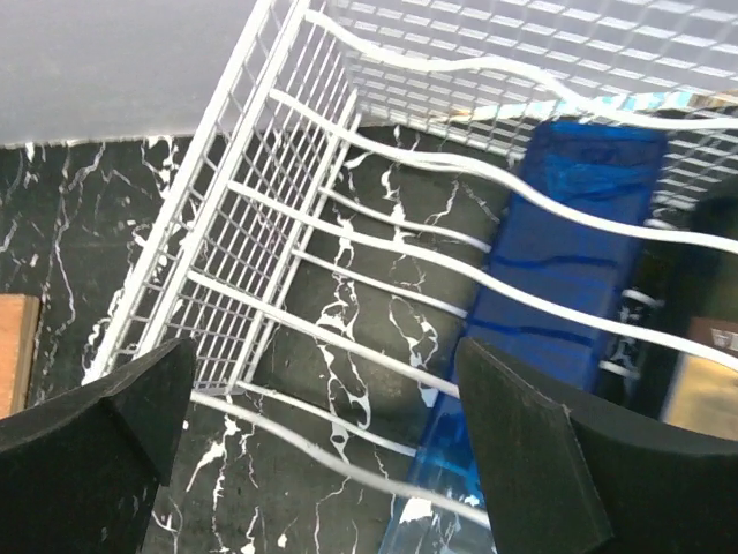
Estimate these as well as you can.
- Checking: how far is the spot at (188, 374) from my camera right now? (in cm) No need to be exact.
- 14 cm
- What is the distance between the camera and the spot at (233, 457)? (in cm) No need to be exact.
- 29 cm
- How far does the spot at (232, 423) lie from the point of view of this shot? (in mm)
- 298 mm
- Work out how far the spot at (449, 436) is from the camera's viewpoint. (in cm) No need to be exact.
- 23 cm
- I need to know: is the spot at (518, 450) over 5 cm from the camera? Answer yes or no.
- Yes
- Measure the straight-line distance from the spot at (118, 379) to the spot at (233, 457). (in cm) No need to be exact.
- 21 cm
